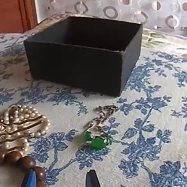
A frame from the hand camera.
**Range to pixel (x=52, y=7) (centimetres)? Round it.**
Somewhere near 222 cm.

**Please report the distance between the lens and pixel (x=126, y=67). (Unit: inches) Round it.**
Approximately 9 in.

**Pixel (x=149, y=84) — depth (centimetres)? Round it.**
That's 26 cm.

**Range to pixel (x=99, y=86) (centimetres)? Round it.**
The camera is 24 cm from pixel (x=99, y=86).

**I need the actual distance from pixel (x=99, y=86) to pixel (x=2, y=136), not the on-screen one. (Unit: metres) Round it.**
Best guess: 0.12 m.

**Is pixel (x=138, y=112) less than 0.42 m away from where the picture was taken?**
yes

